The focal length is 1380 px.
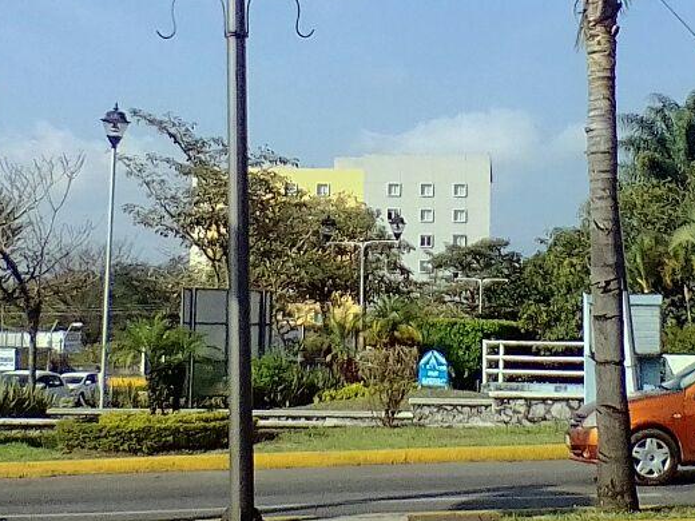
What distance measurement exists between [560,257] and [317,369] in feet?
61.3

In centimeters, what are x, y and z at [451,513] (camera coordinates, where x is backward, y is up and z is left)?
(-1175, -212, -88)

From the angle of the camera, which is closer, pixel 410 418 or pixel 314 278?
pixel 410 418

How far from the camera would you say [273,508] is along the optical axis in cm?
1449

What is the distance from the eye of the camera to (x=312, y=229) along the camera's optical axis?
49364 mm

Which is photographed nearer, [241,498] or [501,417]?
[241,498]

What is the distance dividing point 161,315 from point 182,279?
2726cm

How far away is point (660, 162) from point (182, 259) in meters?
19.6

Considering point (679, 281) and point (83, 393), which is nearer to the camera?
point (83, 393)

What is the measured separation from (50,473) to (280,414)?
18.1 ft

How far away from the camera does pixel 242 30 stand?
11442 mm

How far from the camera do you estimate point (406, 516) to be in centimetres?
1151

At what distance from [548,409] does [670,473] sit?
413 inches

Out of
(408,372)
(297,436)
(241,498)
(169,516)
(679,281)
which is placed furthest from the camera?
(679,281)

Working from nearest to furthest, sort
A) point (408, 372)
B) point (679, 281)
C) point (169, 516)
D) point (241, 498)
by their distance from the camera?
1. point (241, 498)
2. point (169, 516)
3. point (408, 372)
4. point (679, 281)

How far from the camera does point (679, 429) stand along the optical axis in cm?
1543

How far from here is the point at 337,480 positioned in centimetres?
1823

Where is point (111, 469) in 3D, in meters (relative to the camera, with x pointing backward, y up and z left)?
(-21.10, -3.08, 3.47)

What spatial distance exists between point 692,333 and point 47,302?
27.4m

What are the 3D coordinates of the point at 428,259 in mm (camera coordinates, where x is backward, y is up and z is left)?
(-73017, 47, -4287)

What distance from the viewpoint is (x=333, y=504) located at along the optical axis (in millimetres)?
15027

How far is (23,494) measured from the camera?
17850mm

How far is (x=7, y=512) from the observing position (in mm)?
15699
